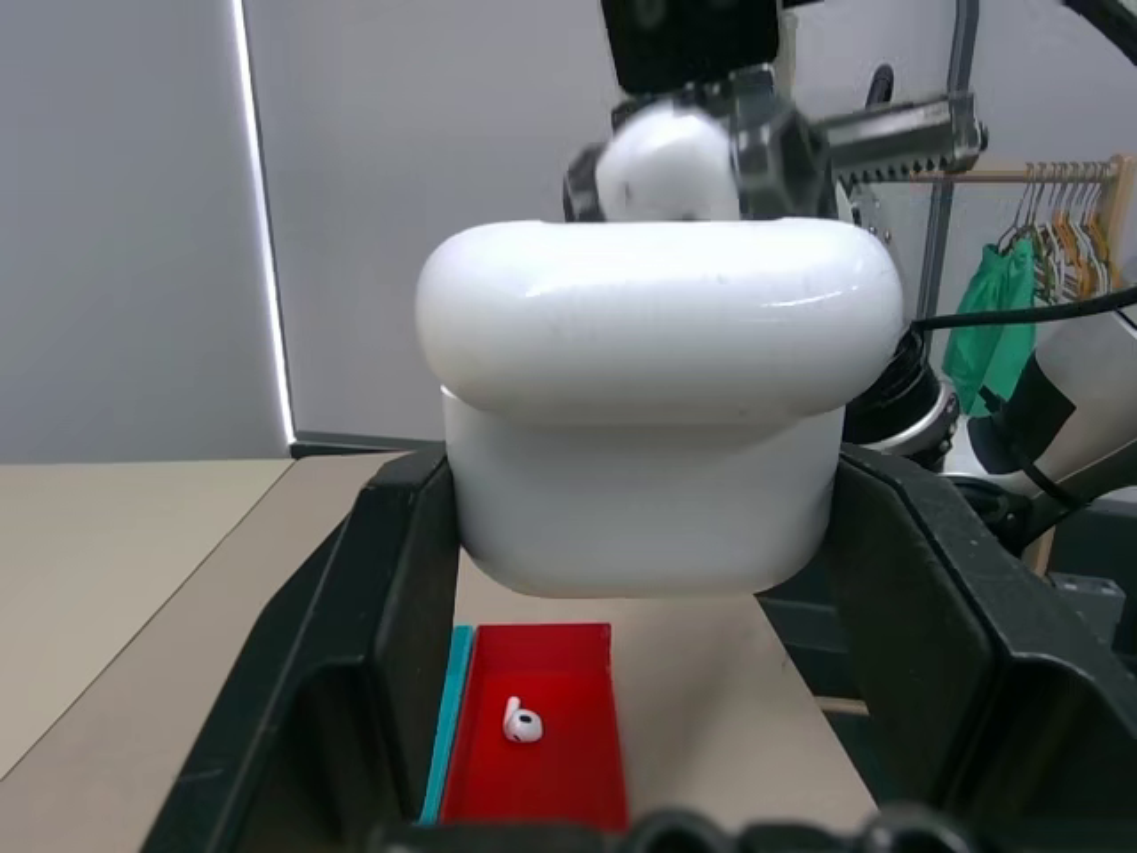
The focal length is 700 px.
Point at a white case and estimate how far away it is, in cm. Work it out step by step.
Location: (647, 416)
Edge pixels: (445, 410), (843, 407)
Size in pixels = √((843 - 445)² + (410 - 407)²) = 398 px
True size ≈ 4.7 cm
Depth = focal length · true size / size in pixels = 700 · 4.7 / 398 = 8.3 cm
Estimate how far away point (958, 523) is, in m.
0.073
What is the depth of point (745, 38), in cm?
13.9
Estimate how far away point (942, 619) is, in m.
0.064
